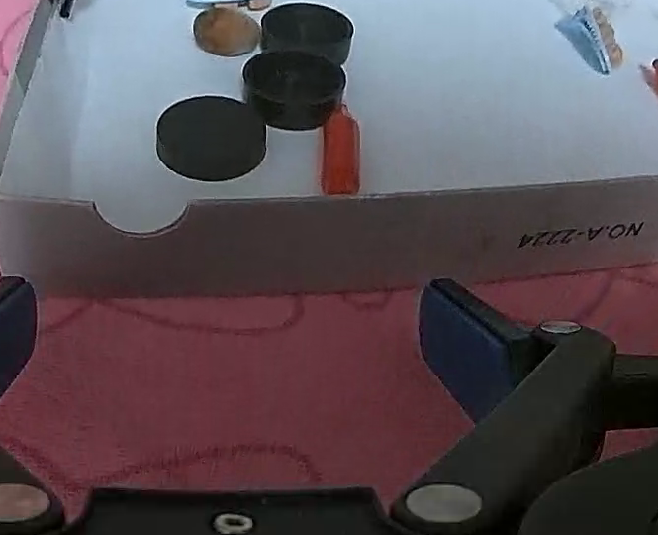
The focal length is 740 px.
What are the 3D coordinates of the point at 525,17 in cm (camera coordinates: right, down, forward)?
(8.8, -10.5, 30.1)

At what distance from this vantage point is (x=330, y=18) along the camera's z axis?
0.266m

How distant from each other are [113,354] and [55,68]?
0.109 meters

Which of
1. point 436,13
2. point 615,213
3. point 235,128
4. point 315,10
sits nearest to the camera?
point 615,213

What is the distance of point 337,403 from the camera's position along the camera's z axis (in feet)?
0.551

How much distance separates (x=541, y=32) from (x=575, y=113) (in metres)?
0.058

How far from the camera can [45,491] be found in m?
0.065

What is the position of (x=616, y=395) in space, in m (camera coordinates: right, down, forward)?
(0.039, 0.019, 0.095)

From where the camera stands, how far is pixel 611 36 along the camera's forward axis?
0.926ft

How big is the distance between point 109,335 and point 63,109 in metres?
0.085

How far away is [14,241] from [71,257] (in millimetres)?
14

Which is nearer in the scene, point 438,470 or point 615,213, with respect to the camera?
point 438,470

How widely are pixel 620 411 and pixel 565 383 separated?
0.049 feet

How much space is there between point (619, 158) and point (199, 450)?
0.552ft

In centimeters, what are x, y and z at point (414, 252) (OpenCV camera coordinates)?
(2.1, -0.3, 18.0)

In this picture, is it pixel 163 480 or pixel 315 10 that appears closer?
pixel 163 480

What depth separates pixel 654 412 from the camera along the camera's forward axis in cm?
9.6

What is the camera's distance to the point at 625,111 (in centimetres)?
25.8

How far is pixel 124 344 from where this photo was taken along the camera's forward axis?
17.2cm

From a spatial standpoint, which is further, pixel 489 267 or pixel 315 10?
pixel 315 10

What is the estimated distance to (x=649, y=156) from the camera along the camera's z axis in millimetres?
241

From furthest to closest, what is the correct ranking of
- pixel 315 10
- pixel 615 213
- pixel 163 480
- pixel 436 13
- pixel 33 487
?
pixel 436 13 → pixel 315 10 → pixel 615 213 → pixel 163 480 → pixel 33 487

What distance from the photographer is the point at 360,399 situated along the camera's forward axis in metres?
0.169
